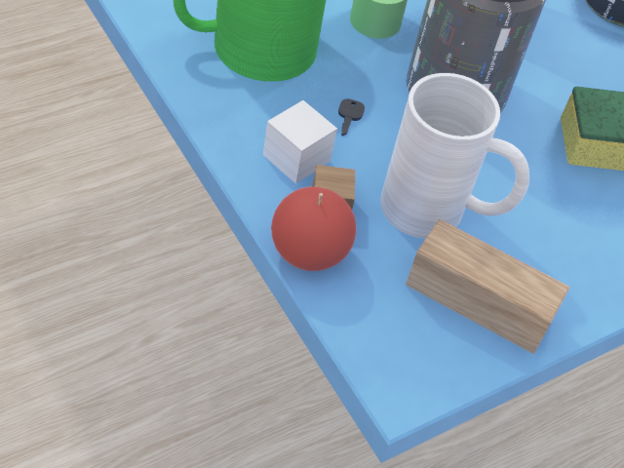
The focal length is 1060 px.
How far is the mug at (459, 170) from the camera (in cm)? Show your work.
Actual size ≈ 10.5 cm
Edge pixels: (445, 222), (483, 85)
Size in the image = √((483 − 445)² + (222 − 85)²) = 142 px
Distance = focal length × actual size / size in the image = 1060 × 10.5 / 142 = 78.4 cm
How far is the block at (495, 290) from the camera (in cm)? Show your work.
Actual size ≈ 10.3 cm
Edge pixels: (418, 248), (551, 320)
Size in the image = √((551 − 418)² + (320 − 248)²) = 151 px
Distance = focal length × actual size / size in the image = 1060 × 10.3 / 151 = 72.3 cm
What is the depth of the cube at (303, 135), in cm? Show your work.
Actual size ≈ 5.2 cm
Edge pixels: (277, 166), (321, 115)
Size in the image = √((321 − 277)² + (166 − 115)²) = 67 px
Distance = focal length × actual size / size in the image = 1060 × 5.2 / 67 = 82.3 cm
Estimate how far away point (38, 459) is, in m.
1.542
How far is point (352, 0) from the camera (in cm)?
96.8
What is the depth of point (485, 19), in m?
0.792
